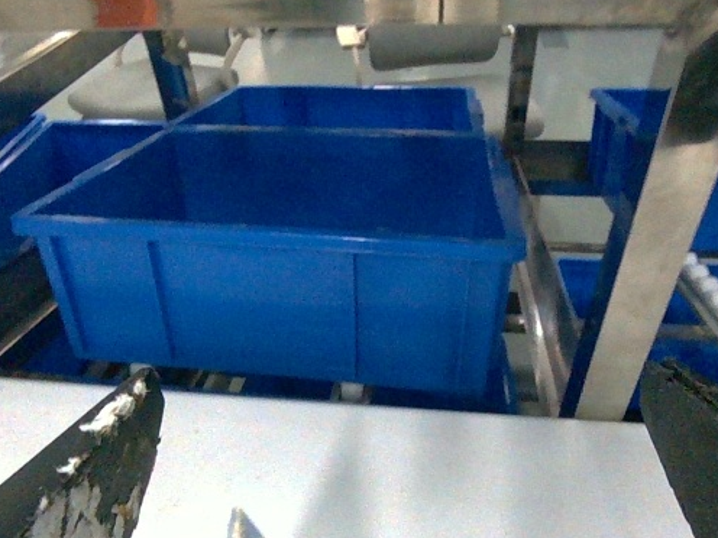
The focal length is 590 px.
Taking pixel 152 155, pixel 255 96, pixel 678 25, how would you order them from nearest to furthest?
pixel 678 25 < pixel 152 155 < pixel 255 96

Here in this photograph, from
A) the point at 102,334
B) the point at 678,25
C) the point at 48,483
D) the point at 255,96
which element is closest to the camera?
the point at 48,483

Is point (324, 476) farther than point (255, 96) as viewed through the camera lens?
No

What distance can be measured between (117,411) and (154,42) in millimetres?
1104

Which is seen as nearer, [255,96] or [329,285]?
[329,285]

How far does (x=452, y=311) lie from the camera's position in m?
0.51

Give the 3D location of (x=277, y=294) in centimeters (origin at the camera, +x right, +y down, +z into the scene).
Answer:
(-7.4, 2.3, 53.0)

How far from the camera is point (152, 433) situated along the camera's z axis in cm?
9.3

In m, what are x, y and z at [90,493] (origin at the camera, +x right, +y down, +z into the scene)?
(-0.034, 0.029, 0.075)

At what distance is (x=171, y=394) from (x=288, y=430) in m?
0.12

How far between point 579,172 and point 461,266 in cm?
66.9

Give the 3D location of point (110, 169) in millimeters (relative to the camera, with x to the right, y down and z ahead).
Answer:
(-283, -113, 658)

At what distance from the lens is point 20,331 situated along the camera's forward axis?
0.71m

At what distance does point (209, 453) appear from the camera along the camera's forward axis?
47.4cm

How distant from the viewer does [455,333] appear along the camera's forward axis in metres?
0.53

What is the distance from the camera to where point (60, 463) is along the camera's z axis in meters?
0.07

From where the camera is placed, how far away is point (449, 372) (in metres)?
0.55

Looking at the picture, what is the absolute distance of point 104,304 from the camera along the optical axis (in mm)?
568

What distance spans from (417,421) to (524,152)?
753mm

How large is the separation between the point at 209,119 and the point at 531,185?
583 mm

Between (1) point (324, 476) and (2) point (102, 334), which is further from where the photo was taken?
(2) point (102, 334)

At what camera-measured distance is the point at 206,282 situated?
1.760 ft

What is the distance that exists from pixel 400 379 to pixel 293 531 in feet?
0.61
